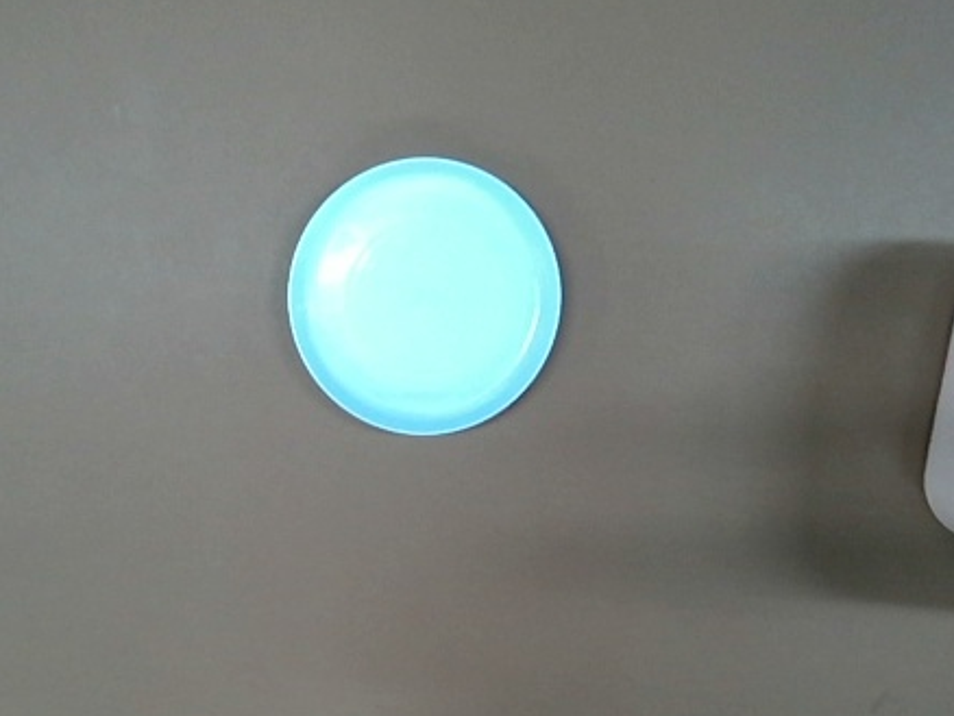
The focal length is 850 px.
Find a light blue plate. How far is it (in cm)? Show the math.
Pixel: (425, 297)
Opposite edges: (327, 199), (521, 393)
Size in pixels = √((521 - 327)² + (393 - 199)²) = 274 px
Actual size ≈ 18.6 cm
Depth = focal length × actual size / size in pixels = 850 × 18.6 / 274 = 57.7 cm
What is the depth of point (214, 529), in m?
0.62
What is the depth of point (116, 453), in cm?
61.7
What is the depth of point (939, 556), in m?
0.61
